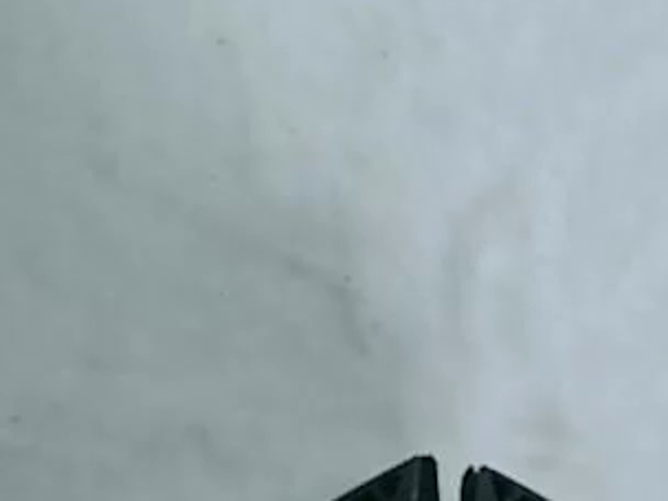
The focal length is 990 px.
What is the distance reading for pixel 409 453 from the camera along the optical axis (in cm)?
14.2

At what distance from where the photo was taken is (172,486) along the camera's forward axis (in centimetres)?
15.0

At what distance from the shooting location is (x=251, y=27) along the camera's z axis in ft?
0.46

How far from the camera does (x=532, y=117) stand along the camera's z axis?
13.3cm

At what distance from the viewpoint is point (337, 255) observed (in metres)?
0.14

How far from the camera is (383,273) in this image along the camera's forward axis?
140 millimetres

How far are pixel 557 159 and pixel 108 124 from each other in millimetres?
62

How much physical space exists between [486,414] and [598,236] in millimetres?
30

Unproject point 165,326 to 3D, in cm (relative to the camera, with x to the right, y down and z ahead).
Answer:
(-2.4, 1.1, 14.7)

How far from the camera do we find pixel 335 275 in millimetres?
141

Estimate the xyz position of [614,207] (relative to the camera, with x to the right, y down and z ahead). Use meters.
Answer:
(0.038, -0.006, 0.132)

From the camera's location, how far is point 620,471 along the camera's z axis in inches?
5.34

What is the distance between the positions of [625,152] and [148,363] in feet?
0.24

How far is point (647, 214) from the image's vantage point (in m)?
0.13

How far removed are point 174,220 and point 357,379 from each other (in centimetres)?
3.4

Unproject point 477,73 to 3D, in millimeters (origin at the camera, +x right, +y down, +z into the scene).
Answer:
(19, -24, 134)
